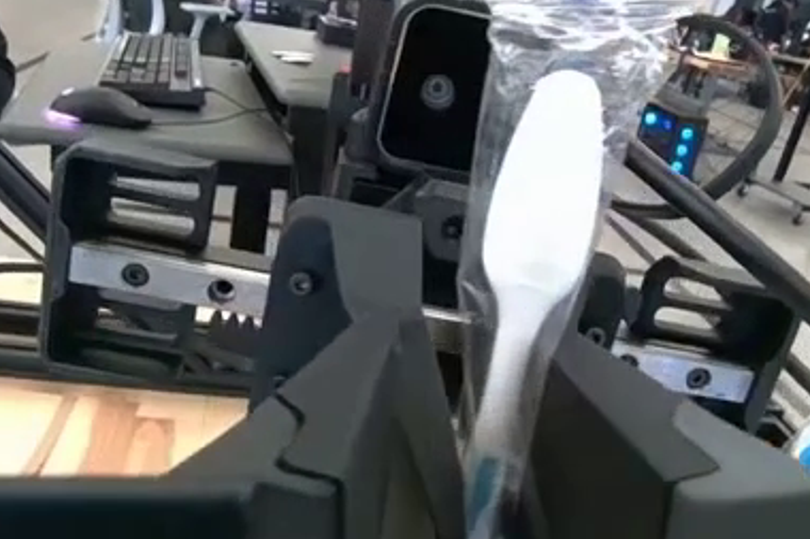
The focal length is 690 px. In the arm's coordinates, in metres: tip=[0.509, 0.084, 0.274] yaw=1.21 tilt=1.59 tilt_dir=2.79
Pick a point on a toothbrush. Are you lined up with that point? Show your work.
Toothbrush: at (548, 184)
Spot straight below the gripper: (455, 336)
Error right in the picture ~ 0.006 m
Error up in the picture ~ -0.010 m (measured in the arm's xy plane; from this camera angle, the point appears above the landing spot)
Picture right, in the arm's axes = (cos(yaw), sin(yaw)) = (cos(1.21), sin(1.21)) = (0.353, 0.936)
Picture up, in the arm's axes = (-sin(yaw), cos(yaw)) = (-0.936, 0.353)
Move = error right * picture right + error up * picture up = 0.006 * (0.353, 0.936) + (-0.010) * (-0.936, 0.353) = (0.011, 0.002) m
Goal = tip + move = (0.509, 0.084) + (0.011, 0.002) = (0.520, 0.086) m
Distance to move = sqrt(0.011**2 + 0.002**2) = 0.011 m
Lined up (within 0.02 m)? 0.011 < 0.02, so yes
